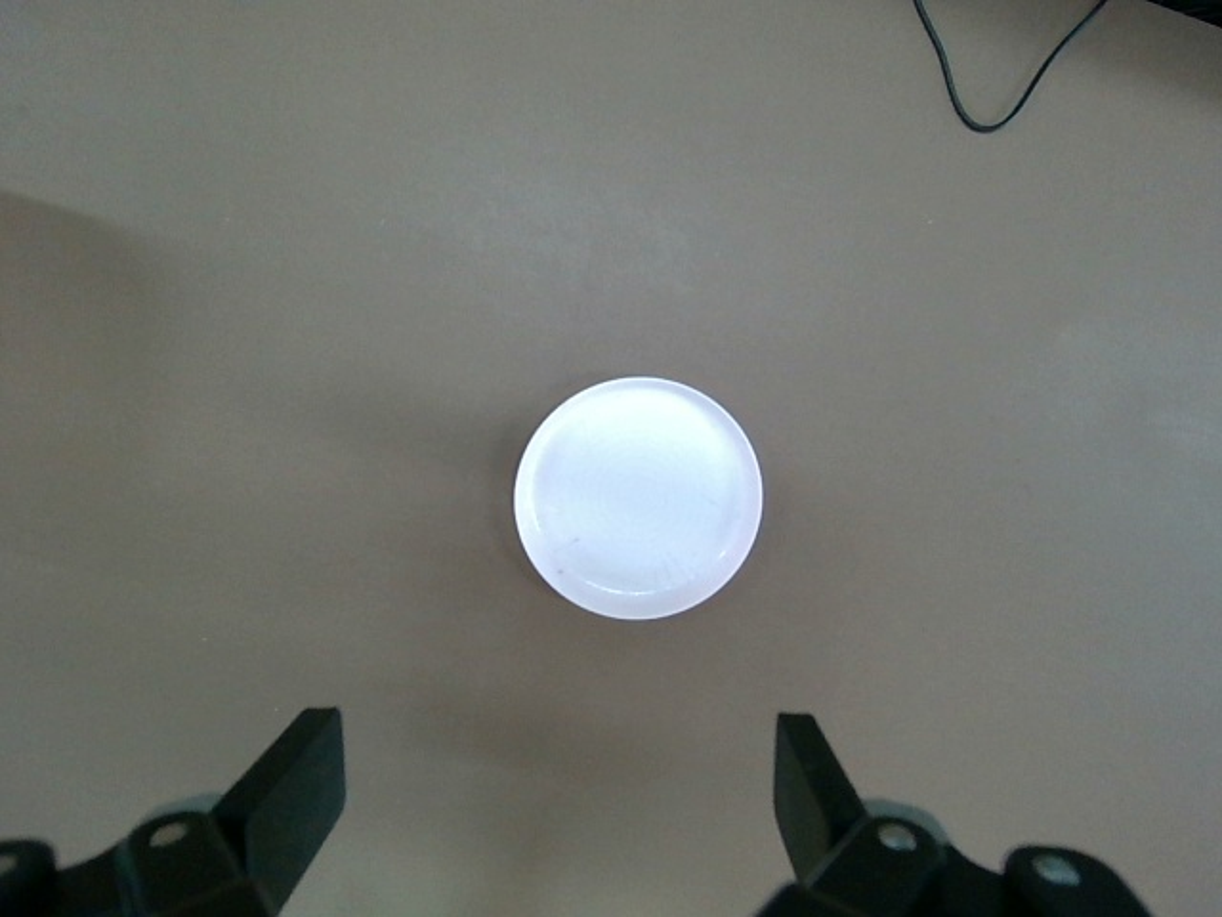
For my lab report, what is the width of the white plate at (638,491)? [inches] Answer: 7.3 in
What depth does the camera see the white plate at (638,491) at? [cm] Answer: 56.7 cm
